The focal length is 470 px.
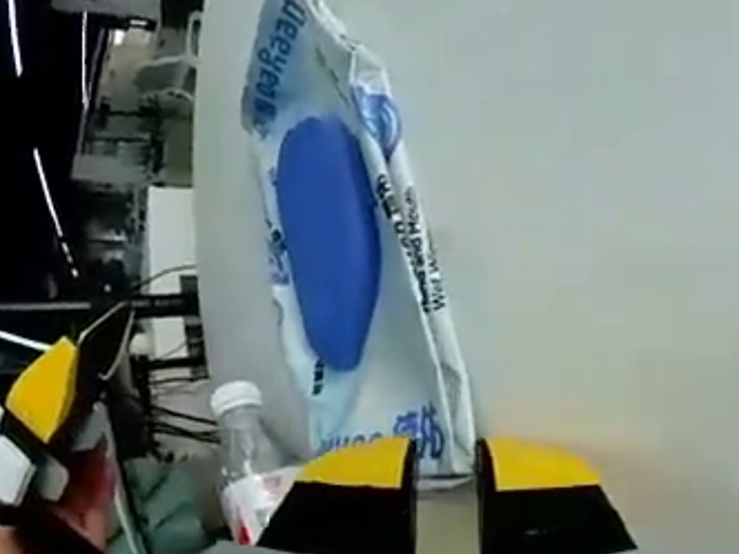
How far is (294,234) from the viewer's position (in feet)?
0.694

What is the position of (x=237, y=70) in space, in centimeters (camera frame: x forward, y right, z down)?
(37.8, -12.3, -17.9)

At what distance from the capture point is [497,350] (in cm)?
11.9

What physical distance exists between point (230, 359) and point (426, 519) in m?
0.298

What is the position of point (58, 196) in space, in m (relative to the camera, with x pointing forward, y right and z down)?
(4.490, -3.608, -0.789)

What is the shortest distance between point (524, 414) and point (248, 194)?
269 millimetres

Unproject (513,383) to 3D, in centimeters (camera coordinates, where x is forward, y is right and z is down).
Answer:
(11.4, 3.6, 2.8)

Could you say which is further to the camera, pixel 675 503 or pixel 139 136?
pixel 139 136

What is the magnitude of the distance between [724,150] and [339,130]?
13.6 centimetres

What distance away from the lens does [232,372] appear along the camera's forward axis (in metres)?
0.406

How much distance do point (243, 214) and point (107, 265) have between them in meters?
5.294

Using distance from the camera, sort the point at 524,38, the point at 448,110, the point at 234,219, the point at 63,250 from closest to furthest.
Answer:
the point at 524,38 < the point at 448,110 < the point at 234,219 < the point at 63,250

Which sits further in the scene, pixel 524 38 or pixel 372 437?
pixel 372 437

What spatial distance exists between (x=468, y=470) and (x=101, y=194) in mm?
5678

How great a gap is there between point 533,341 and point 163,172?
17.934 feet

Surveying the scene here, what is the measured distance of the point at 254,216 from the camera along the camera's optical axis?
0.313 m

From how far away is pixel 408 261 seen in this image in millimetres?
128

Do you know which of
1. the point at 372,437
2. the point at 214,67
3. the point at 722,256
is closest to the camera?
the point at 722,256

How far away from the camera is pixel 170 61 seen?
255.0cm

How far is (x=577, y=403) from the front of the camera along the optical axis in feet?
0.318

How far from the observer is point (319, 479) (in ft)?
0.284

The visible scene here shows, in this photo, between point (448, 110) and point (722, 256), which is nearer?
point (722, 256)

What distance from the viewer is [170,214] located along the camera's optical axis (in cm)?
185.1
